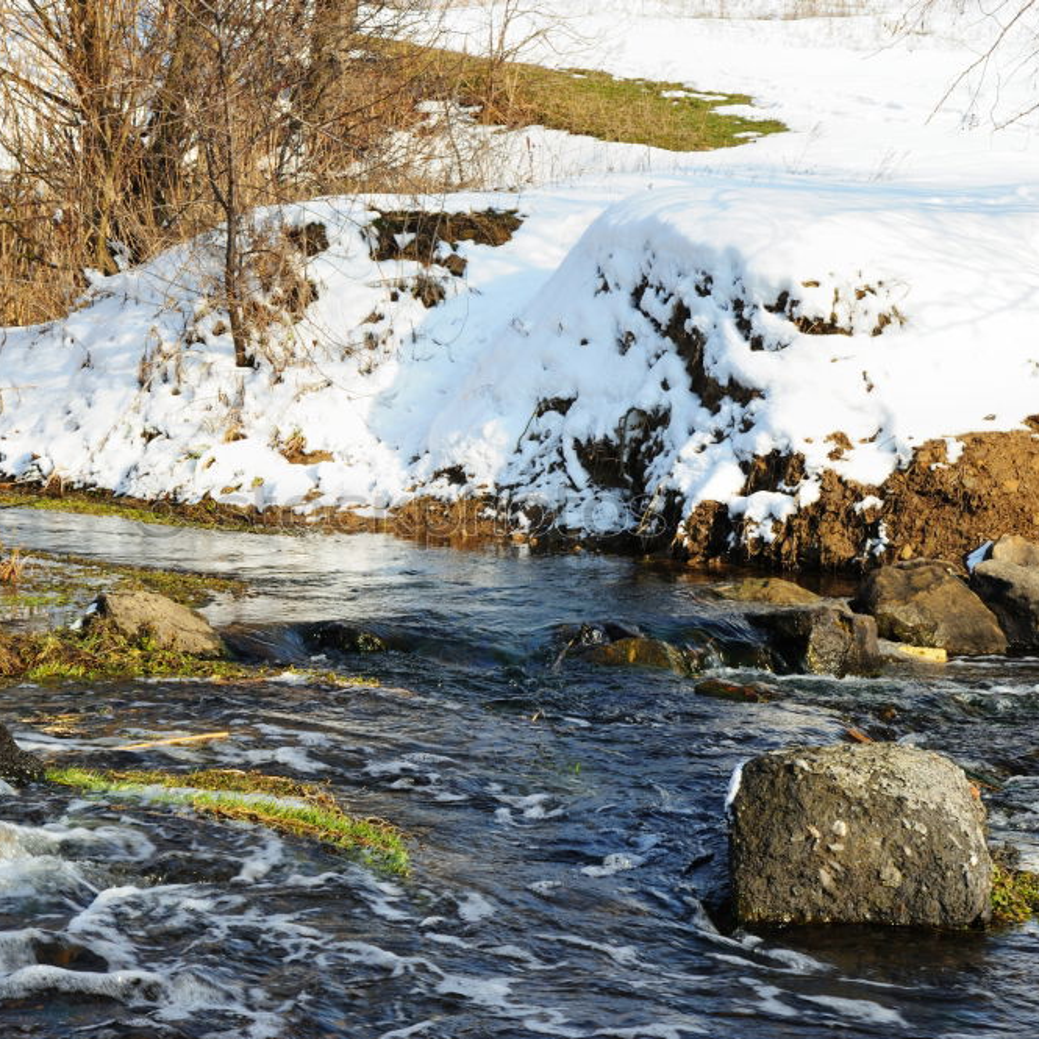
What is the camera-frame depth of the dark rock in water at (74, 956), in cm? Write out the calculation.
Opposite edges: (31, 948), (107, 962)
Physical size across the view ≈ 21.4 cm
Size in pixels = √((107 - 31)² + (962 - 948)²) = 77 px
Focal length ≈ 1410 px
Depth = focal length · physical size / size in pixels = 1410 · 21.4 / 77 = 391.9 cm
